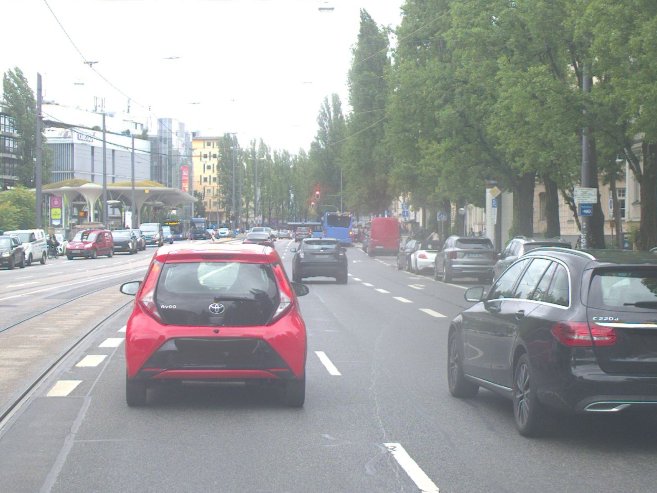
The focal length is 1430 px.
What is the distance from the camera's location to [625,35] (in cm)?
3678

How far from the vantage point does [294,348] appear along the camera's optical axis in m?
12.0

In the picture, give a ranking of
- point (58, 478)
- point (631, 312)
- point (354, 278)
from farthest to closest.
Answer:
point (354, 278) > point (631, 312) > point (58, 478)

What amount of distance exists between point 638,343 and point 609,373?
0.29 metres

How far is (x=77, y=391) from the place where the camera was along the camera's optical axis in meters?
14.0

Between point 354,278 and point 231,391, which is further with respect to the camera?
point 354,278

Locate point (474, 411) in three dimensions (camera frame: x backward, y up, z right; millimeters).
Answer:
(-12972, -1480, 1322)

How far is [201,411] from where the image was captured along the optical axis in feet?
41.2

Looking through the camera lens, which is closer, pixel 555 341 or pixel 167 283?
pixel 555 341

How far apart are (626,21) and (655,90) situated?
86.1 inches

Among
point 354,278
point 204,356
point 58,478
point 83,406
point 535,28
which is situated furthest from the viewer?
point 535,28

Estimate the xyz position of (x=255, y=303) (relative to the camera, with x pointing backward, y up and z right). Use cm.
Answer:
(-1212, -48, -62)

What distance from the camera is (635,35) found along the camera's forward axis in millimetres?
38135

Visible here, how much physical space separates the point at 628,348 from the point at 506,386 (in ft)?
8.54

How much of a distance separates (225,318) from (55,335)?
10.1m

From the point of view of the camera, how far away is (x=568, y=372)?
10.0 m

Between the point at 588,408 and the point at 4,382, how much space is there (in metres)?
7.12

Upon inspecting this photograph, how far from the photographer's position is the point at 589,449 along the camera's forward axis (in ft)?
35.4

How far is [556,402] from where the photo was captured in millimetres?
10127

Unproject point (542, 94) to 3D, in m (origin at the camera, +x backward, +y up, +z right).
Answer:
(-47.05, 4.95, 7.01)

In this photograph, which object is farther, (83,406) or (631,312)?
(83,406)

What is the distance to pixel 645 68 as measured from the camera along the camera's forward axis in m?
37.1

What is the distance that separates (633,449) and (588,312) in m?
1.54
